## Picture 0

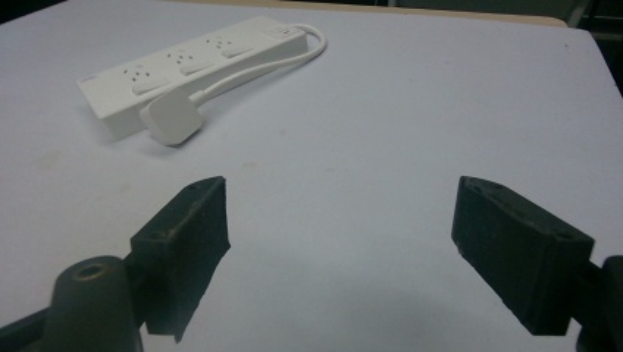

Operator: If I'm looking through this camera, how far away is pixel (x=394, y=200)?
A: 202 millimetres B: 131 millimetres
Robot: A
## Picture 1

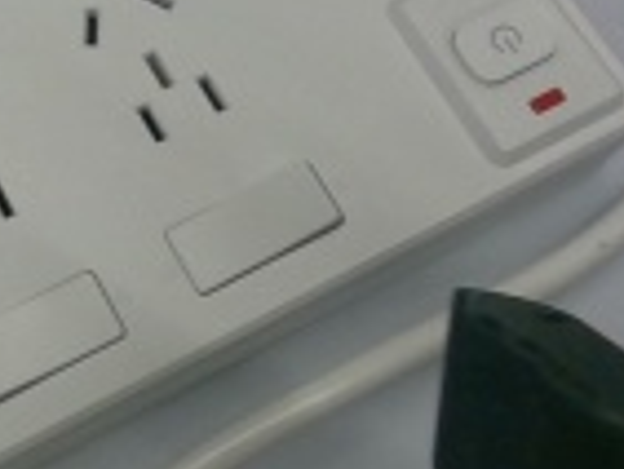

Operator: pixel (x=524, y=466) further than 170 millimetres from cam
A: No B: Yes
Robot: A
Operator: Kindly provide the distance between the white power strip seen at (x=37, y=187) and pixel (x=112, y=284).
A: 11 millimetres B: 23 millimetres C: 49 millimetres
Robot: B
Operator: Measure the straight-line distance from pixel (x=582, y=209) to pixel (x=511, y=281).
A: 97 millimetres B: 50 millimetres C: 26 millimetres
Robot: C
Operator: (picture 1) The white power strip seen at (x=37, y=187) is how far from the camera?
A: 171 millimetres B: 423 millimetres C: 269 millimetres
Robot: A
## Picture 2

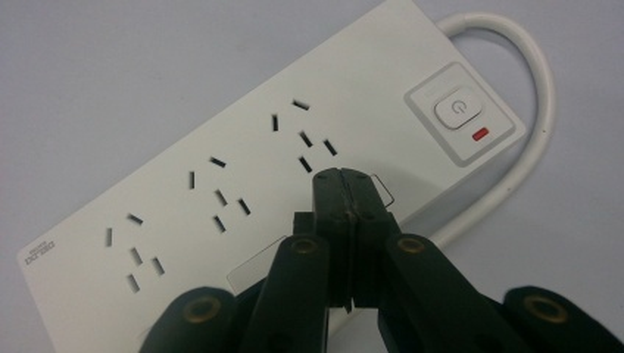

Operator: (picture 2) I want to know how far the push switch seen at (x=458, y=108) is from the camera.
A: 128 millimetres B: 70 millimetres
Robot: A
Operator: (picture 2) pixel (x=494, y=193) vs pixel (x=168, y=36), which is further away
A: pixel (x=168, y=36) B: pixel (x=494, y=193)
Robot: A
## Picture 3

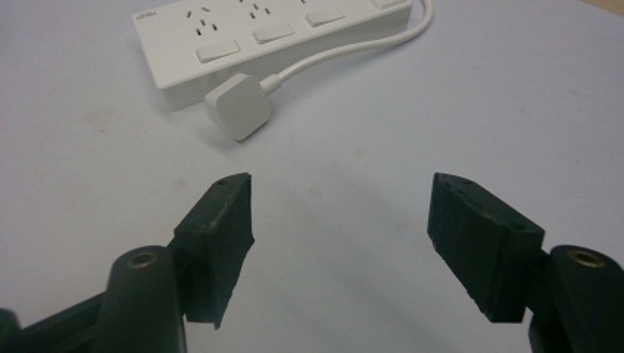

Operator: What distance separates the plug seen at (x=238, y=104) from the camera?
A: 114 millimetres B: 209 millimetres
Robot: B
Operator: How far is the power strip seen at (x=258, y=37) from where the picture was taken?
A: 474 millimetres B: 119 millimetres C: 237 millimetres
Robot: C
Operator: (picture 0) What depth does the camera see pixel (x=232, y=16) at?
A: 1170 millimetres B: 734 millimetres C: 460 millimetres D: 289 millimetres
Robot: C
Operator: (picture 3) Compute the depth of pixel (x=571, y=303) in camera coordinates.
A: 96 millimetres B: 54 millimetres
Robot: B
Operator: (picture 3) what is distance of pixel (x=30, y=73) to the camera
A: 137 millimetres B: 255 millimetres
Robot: B
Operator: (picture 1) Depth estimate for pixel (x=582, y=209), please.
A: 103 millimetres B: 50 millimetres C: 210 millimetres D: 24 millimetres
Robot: C
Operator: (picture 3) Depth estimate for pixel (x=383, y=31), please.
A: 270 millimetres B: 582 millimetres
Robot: A
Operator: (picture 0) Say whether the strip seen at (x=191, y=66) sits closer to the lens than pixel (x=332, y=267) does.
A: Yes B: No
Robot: B
